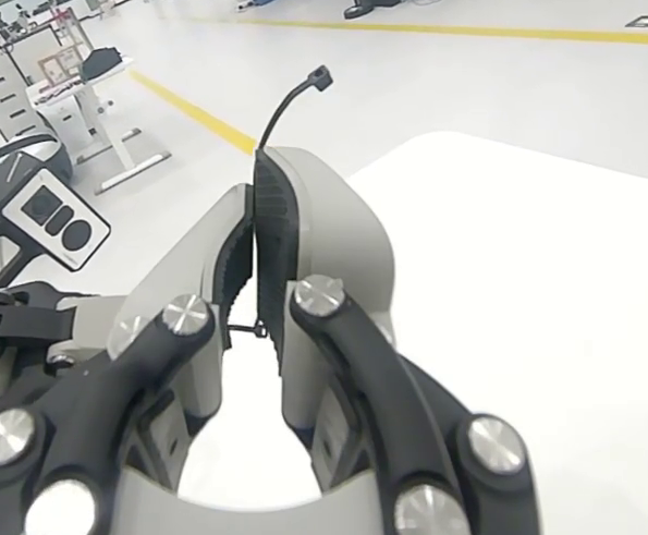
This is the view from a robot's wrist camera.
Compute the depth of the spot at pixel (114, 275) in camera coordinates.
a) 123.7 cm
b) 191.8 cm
b
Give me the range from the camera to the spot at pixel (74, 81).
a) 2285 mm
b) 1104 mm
a
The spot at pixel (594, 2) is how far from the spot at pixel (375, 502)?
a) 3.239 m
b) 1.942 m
a
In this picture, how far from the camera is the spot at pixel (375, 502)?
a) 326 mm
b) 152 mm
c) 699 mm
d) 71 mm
d
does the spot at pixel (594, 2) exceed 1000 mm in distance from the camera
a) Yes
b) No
a
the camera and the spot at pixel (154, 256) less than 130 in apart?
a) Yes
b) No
a
